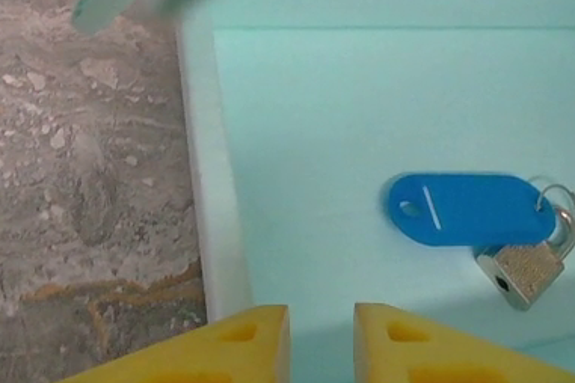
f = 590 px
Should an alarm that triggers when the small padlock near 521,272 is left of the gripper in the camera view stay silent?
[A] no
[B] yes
B

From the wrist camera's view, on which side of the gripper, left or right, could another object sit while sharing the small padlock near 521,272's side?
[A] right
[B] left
A

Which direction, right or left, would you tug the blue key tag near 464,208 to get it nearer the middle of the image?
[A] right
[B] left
B

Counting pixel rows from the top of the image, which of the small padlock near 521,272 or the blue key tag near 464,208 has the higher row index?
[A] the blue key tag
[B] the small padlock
B

